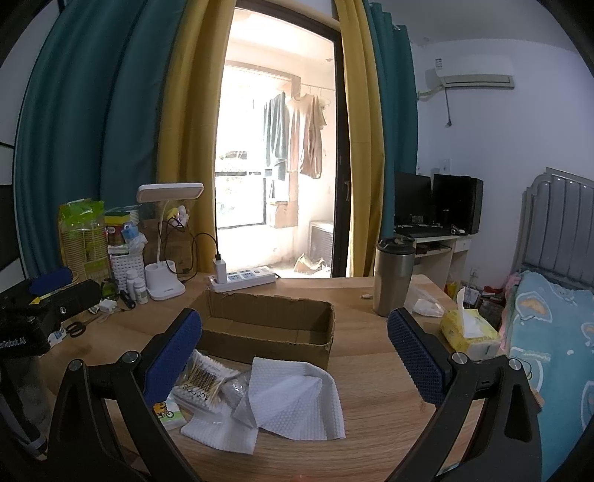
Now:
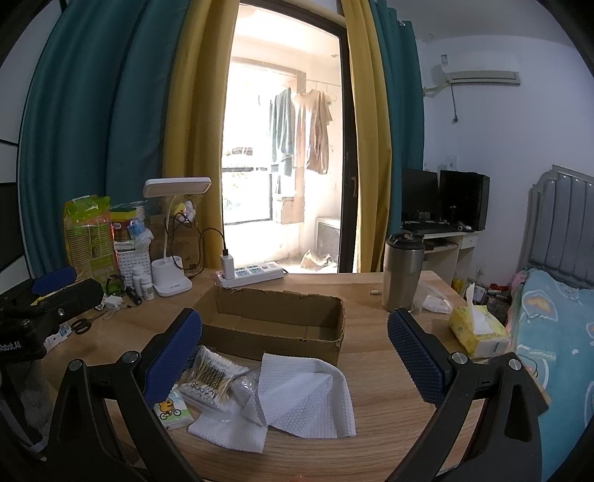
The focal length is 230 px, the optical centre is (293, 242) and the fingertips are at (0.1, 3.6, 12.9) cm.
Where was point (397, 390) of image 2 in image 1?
[388, 393]
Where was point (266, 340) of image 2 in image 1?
[256, 344]
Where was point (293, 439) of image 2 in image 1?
[283, 441]
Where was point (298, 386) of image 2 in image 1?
[288, 389]
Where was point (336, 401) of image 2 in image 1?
[325, 404]
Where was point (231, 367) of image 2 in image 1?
[222, 370]
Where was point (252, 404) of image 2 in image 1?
[242, 406]
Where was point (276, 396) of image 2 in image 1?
[266, 399]
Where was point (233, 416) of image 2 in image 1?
[225, 418]
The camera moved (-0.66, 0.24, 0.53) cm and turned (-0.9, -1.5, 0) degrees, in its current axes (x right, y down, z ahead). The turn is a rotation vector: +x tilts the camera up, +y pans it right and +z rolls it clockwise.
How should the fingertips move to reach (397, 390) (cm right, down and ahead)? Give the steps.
Same point in image 1: (388, 393)
Lens distortion: too large to triangulate
Depth by eye ≈ 25.5 cm
Right of the camera ≈ 15.0 cm
Down from the camera ≈ 21.4 cm
Offset = (right, down, depth) - fingertips = (15.0, 21.4, 25.5) - (0.1, 3.6, 12.9) = (14.9, 17.8, 12.6) cm
Between the fingers? no
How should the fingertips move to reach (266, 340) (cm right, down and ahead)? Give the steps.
Same point in image 1: (256, 344)
Lens distortion: small
With the camera's turn undone = (256, 344) rotated by (0.9, 1.5, 0) degrees = (262, 339)
Disparity in x = 262 - 266 = -4 px, too small to triangulate
Depth by eye ≈ 30.6 cm
Right of the camera ≈ -4.0 cm
Down from the camera ≈ 14.1 cm
Offset = (right, down, depth) - fingertips = (-4.0, 14.1, 30.6) - (0.1, 3.6, 12.9) = (-4.1, 10.5, 17.7) cm
Between the fingers? no
